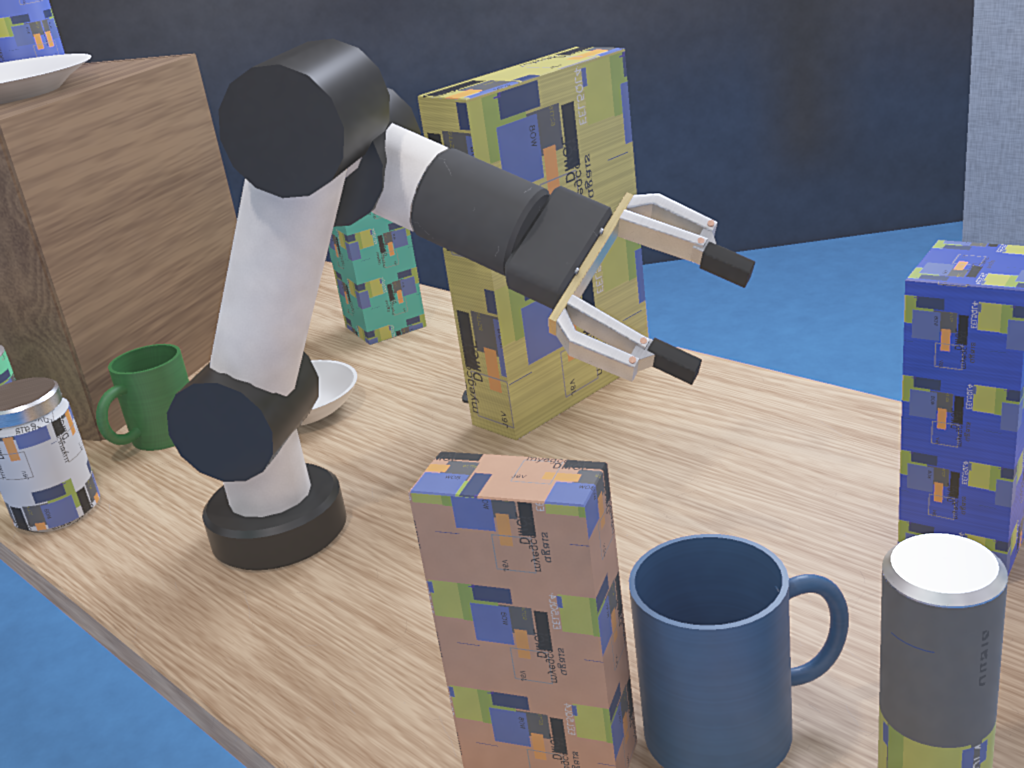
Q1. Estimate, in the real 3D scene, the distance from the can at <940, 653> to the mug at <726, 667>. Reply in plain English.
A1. ~99 mm

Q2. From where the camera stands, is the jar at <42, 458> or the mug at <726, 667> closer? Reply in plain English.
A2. It looks like the mug is nearer.

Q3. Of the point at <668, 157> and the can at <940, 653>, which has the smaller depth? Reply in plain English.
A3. The can at <940, 653> is nearer.

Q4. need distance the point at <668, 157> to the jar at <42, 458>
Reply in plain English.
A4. About 2651 mm, straight-line.

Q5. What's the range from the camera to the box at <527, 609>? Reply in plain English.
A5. Depth: 525 mm.

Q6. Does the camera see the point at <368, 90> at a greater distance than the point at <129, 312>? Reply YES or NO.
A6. NO

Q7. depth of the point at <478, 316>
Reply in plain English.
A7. Looks like 891 mm.

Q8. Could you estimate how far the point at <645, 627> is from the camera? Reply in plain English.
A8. Roughly 540 mm from the viewpoint.

